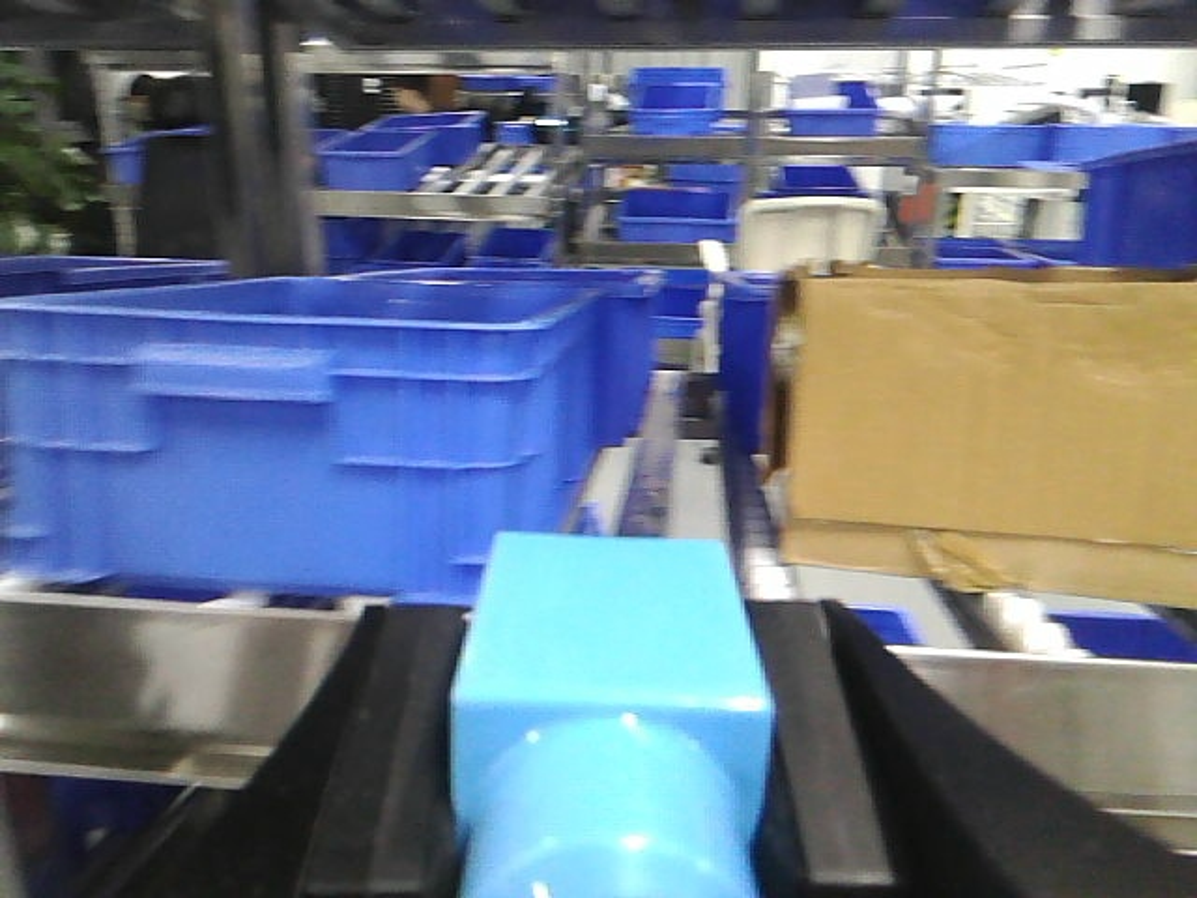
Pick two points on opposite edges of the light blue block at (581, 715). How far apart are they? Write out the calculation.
Actual span ≈ 3.0 cm
Edge pixels: (453, 715), (771, 715)
Span in the image = 771 − 453 = 318 px
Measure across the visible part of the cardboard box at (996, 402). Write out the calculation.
Actual span ≈ 16.6 cm
Edge pixels: (990, 567), (1001, 278)
Span in the image = √((1001 − 990)² + (567 − 278)²) = 289 px
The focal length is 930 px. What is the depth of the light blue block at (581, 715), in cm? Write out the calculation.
Distance from the camera = focal length × actual span / span in the image = 930 × 3.0 / 318 = 8.8 cm
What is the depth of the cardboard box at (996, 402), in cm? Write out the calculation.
Distance from the camera = focal length × actual span / span in the image = 930 × 16.6 / 289 = 53.4 cm
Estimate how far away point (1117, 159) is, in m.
1.044
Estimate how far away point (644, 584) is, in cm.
10.8
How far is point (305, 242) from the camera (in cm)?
92.5
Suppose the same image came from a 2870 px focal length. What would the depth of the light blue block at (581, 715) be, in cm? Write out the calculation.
Distance from the camera = focal length × actual span / span in the image = 2870 × 3.0 / 318 = 27.1 cm
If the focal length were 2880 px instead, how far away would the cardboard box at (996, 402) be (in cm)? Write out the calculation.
Distance from the camera = focal length × actual span / span in the image = 2880 × 16.6 / 289 = 165.4 cm
